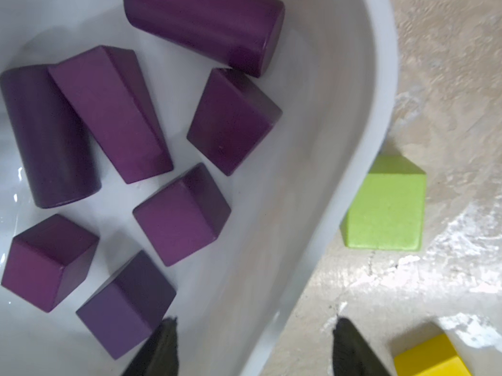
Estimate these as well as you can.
1. Which would a vertical shutter slit moving right-to-left across the frame expose first, the purple cube located at x=49, y=259 or the purple bar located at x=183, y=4?
the purple bar
2. Hooking the purple cube located at x=49, y=259 and towing it leftward across the picture would take it which way, toward the centre or away from the centre?
away from the centre
3. Scanning the photo from top to bottom, do you reach the purple bar before the purple cube located at x=49, y=259?
yes
